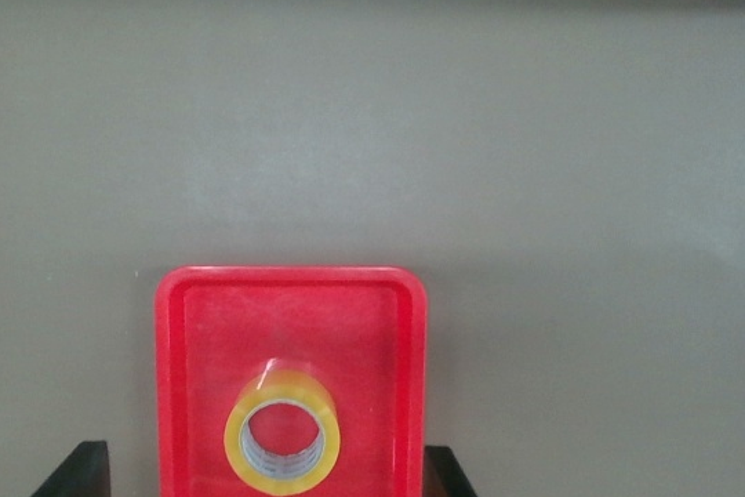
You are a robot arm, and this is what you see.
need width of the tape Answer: 11.1cm
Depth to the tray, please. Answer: 55.3cm
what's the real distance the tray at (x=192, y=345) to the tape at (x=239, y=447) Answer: 11.4cm
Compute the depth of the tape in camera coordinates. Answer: 51.3cm
